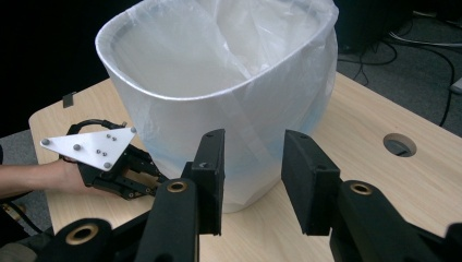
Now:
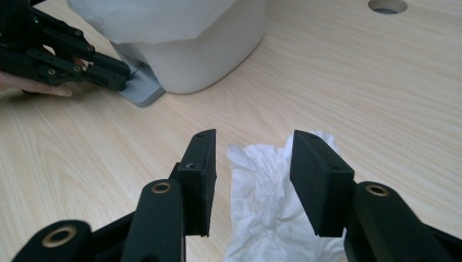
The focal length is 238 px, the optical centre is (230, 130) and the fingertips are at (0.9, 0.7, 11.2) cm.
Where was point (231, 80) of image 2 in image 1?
[262, 205]
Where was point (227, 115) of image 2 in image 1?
[255, 241]
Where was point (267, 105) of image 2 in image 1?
[288, 238]
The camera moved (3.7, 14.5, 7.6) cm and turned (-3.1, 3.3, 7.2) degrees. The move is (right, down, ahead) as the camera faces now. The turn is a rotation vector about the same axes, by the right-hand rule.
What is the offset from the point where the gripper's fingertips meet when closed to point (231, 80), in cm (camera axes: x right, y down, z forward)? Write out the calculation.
In image 1: (262, 205)
Lens distortion: small
Without the rotation = (262, 205) rotated by (3.1, -3.3, -7.2) degrees = (256, 187)
Shift in y = 187 − 80 = 107 px
Pixels from centre = 187 − 130 = 57 px
Depth = (focal length × move down − pixels from centre × move ahead) ÷ shift = (238 × 14.5 − 57 × 7.6) ÷ 107 = (3451 − 433.2) ÷ 107 = 3017.8 ÷ 107 = 28.2 cm
Right of the camera = (x − centre x) × depth ÷ focal length = (231 − 230) × 28.2 ÷ 238 = 0.1 cm
Down from the camera = (y − centre y) × depth ÷ focal length = (80 − 130) × 28.2 ÷ 238 = -5.9 cm
Offset = (right, down, depth) − fingertips = (0.1, -5.9, 28.2) − (0.9, 0.7, 11.2) = (-0.8, -6.6, 17.0) cm
If I closed now, would that point be between the fingertips? no
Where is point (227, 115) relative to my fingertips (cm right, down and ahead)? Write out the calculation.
In image 1: (255, 241)
Lens distortion: small
Without the rotation = (255, 241) rotated by (3.1, -3.3, -7.2) degrees = (253, 222)
Shift in y = 222 − 115 = 107 px
Pixels from centre = 222 − 130 = 92 px
Depth = (focal length × move down − pixels from centre × move ahead) ÷ shift = (238 × 14.5 − 92 × 7.6) ÷ 107 = (3451 − 699.2) ÷ 107 = 2751.8 ÷ 107 = 25.7 cm
Right of the camera = (x − centre x) × depth ÷ focal length = (227 − 230) × 25.7 ÷ 238 = -0.3 cm
Down from the camera = (y − centre y) × depth ÷ focal length = (115 − 130) × 25.7 ÷ 238 = -1.6 cm
Offset = (right, down, depth) − fingertips = (-0.3, -1.6, 25.7) − (0.9, 0.7, 11.2) = (-1.2, -2.3, 14.5) cm
If I closed now, would that point be between the fingertips? no
